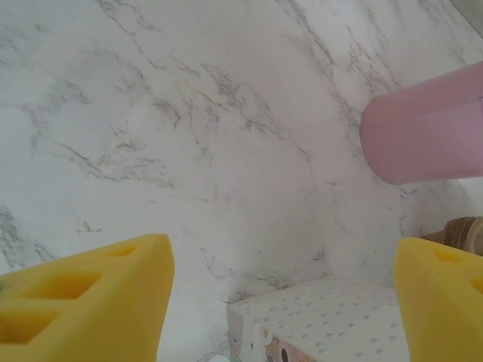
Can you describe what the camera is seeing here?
The camera looks at a pale, marble-patterned surface, with the gripper's two fingers showing at the lower left and right. A pink, rounded object is near the right edge, and a whitish box-like item sits at the bottom between the fingers. Part of a brown object is also visible at the right.

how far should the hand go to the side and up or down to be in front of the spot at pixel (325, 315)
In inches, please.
Right 1.0 in / down 5.1 in

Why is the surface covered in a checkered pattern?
It isn't checkered; it has a marble-like veined pattern.

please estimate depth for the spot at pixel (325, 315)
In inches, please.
8.7 in

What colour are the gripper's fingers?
The gripper's fingers are yellow.

